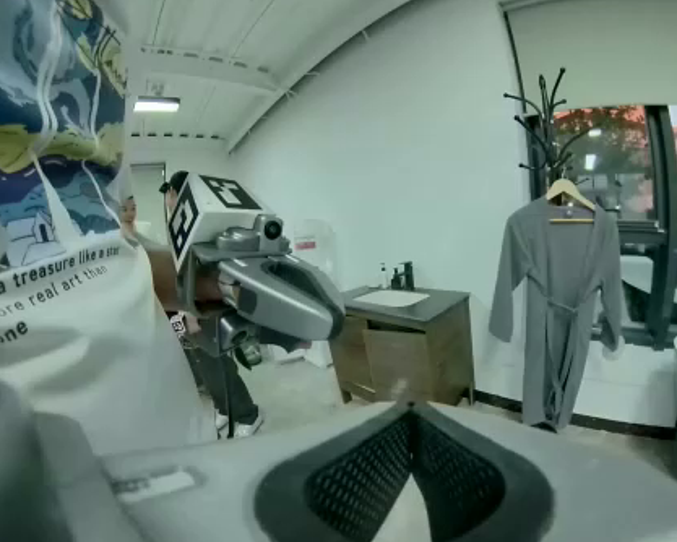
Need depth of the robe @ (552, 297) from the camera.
about 2.2 feet
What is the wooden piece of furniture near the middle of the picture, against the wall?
It is a sink cabinet with a dark countertop.
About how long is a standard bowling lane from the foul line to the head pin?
A standard bowling lane is 60 feet, or about 18.3 metres, from the foul line to the head pin.
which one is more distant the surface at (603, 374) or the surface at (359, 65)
the surface at (359, 65)
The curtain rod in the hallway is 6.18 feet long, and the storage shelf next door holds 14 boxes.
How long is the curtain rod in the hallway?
6.18 feet
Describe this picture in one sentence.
A gripper's wrist camera shows a person in a printed hoodie holding another grey gripper with black-and-white markers, in a white room with a sink cabinet and a grey robe hanging on a coat rack.
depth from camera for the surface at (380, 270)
about 5.4 feet
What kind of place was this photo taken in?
An indoor room with white walls
